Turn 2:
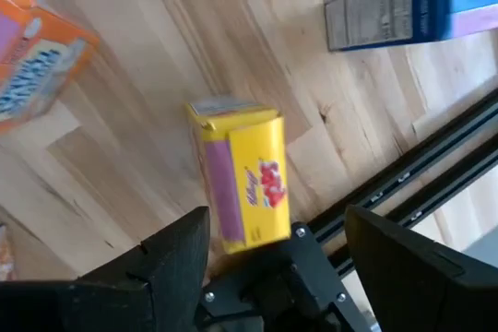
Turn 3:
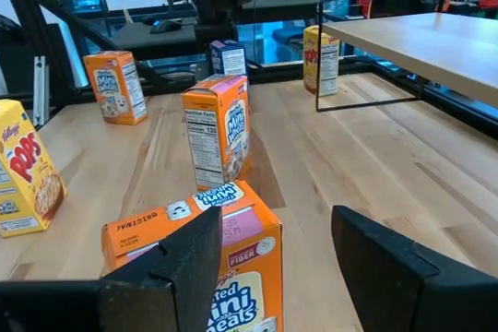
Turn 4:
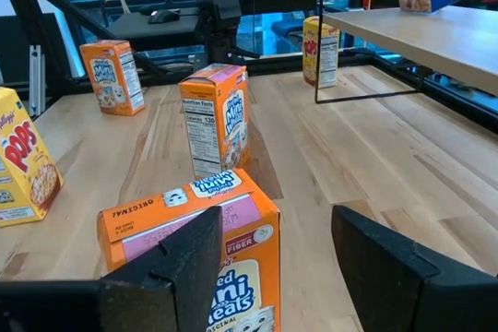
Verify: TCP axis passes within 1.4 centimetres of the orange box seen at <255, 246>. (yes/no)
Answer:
No.
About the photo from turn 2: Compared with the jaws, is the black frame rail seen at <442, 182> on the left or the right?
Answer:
Right.
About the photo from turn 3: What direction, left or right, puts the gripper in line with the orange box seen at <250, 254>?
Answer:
Left.
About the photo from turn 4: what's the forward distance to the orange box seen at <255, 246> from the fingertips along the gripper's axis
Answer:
1.6 centimetres.
